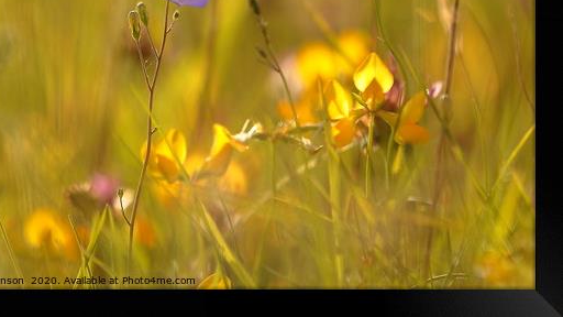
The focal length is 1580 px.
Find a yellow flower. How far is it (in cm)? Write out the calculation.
Position in the image: (341, 112)
Opposite edges: (334, 79), (348, 144)
Size in pixels = √((348 − 334)² + (144 − 79)²) = 66 px
True size ≈ 2.0 cm
Distance from the camera = focal length × true size / size in pixels = 1580 × 2.0 / 66 = 47.9 cm
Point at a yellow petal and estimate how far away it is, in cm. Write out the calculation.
Position in the image: (169, 154)
Opposite edges: (163, 176), (176, 129)
Size in pixels = √((176 − 163)² + (176 − 129)²) = 49 px
True size ≈ 1.5 cm
Distance from the camera = focal length × true size / size in pixels = 1580 × 1.5 / 49 = 48.4 cm
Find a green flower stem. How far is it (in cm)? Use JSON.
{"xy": [454, 23], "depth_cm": 50.2}
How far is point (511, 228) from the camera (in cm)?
48.6
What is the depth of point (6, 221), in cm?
48.8
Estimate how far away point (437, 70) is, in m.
0.492
